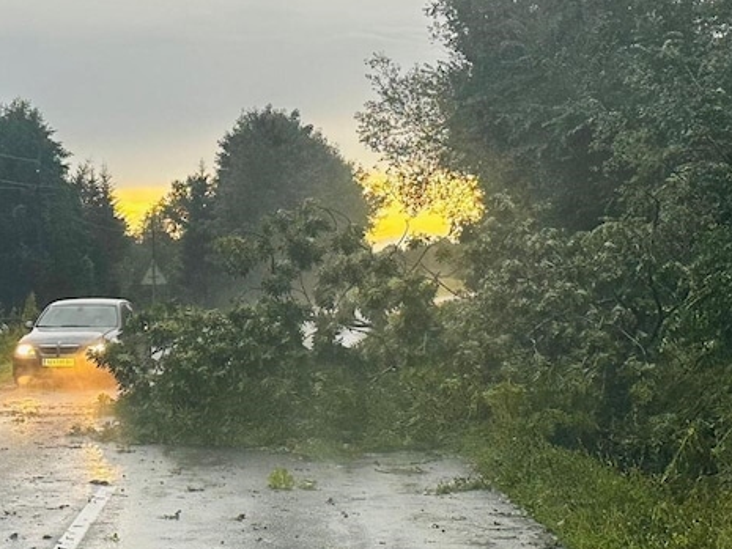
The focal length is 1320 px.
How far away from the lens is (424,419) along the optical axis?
57.5 ft

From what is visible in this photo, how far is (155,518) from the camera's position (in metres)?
11.2

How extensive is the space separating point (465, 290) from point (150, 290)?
57652 mm

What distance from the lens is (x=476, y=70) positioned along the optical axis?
3290 cm

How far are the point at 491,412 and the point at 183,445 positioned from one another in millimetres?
4040

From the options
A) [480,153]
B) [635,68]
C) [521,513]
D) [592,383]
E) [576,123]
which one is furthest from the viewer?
[480,153]

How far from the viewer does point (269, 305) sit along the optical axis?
1842 centimetres

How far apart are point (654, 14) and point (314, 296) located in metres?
10.5

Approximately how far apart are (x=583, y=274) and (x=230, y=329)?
4.80m

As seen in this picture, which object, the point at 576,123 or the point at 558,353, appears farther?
the point at 576,123

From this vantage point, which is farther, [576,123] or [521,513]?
[576,123]

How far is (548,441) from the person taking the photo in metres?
16.5

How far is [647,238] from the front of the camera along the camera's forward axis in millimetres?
17152

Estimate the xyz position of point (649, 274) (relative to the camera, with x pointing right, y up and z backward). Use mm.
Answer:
(3532, 0, -16789)

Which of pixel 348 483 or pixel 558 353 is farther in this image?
pixel 558 353

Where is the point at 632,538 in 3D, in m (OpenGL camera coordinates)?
(1.91, -1.90, -9.66)

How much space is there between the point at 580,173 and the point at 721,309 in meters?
16.8

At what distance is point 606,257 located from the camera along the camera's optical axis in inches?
687

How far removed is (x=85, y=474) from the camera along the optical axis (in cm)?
1386

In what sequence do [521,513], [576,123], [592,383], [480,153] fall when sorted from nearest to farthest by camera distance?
[521,513] < [592,383] < [576,123] < [480,153]

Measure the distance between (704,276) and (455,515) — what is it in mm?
4335

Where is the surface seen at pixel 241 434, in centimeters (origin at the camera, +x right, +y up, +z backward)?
(-161, -208, -1713)

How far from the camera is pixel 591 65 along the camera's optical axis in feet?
92.2
